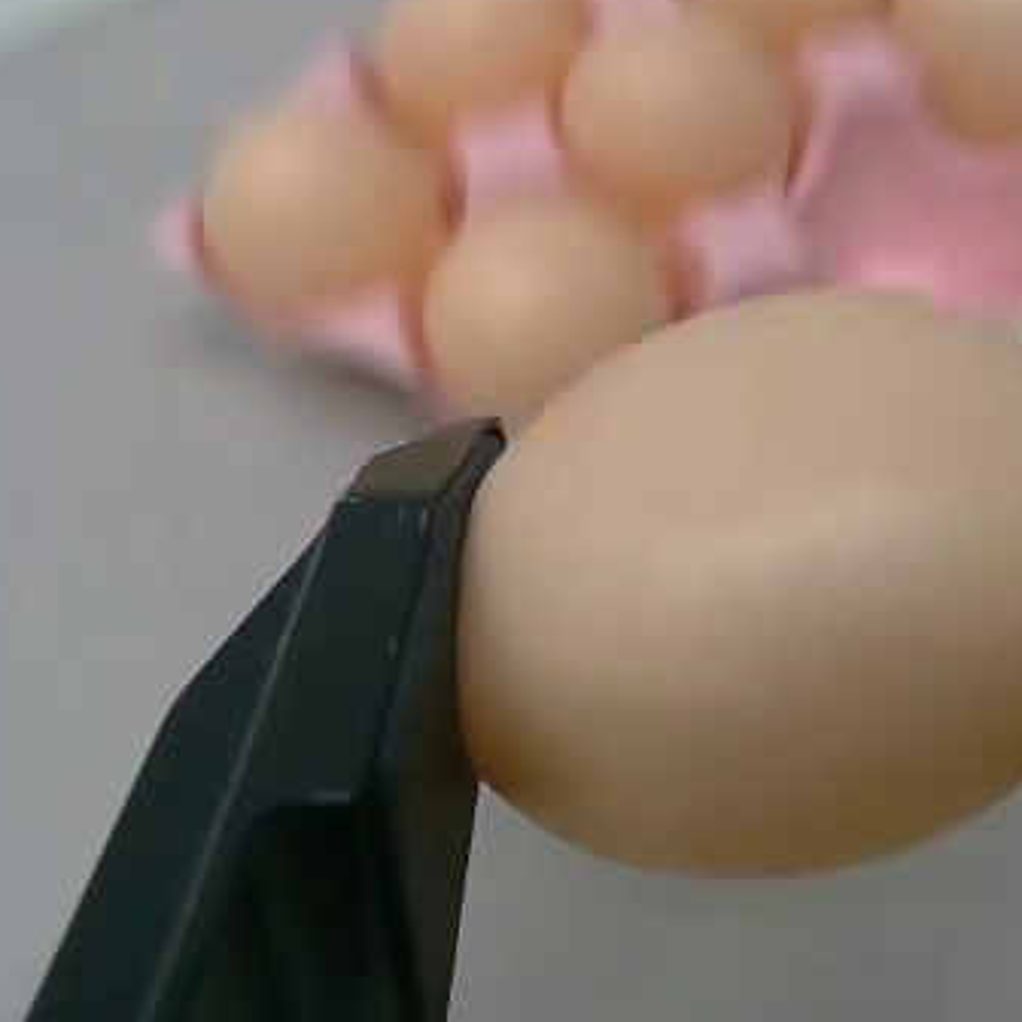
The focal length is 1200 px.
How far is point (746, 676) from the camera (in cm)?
7.1
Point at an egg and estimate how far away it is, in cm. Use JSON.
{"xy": [801, 576], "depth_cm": 7.1}
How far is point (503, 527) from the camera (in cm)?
7.9
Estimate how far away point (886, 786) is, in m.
0.074
